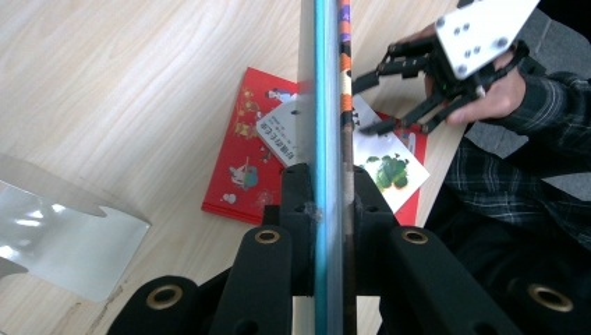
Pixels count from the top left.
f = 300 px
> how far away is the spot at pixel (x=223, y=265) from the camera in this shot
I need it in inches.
12.6 inches from the camera.
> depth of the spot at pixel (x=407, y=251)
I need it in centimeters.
I'd say 6.7 centimeters.
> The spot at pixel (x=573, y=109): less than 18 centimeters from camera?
no
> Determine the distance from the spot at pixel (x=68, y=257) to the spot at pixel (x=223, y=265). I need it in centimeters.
About 14.7 centimeters, straight-line.
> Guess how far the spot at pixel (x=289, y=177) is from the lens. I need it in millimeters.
I'd say 101 millimeters.
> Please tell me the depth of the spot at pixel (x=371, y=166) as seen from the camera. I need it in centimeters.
Depth: 35.2 centimeters.
